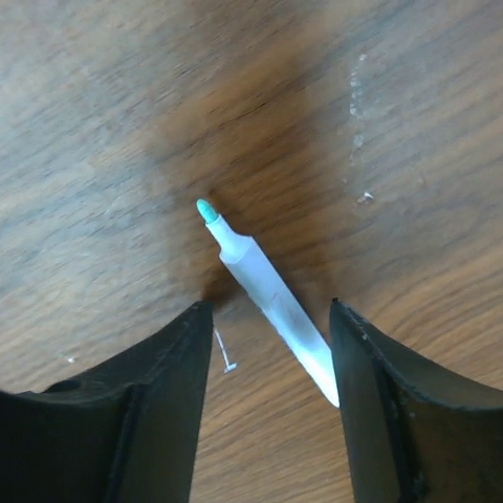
The left-right offset of the white pen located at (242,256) with respect to the end effector is 0.9cm left.
Depth-wise, along the approach, the white pen lies in front of the fingers by 0.7cm.
